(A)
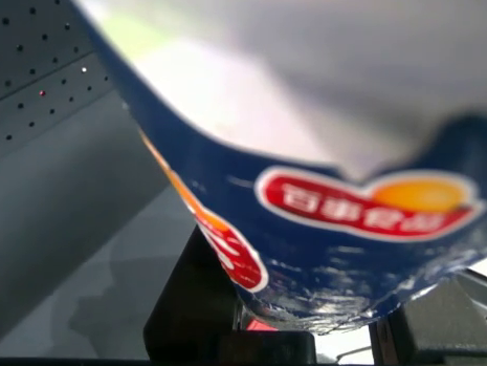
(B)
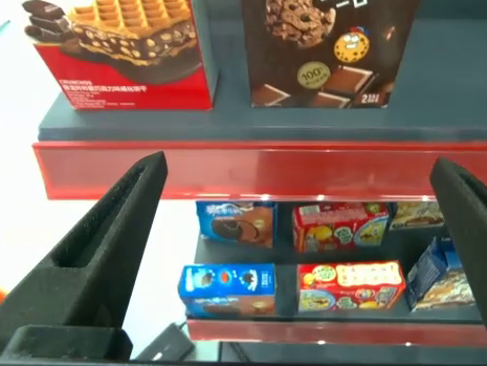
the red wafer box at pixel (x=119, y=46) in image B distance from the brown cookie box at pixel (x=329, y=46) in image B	10.8 centimetres
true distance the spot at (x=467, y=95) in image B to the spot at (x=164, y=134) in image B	18.9 centimetres
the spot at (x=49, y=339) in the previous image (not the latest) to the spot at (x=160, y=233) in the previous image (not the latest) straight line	11.2 centimetres
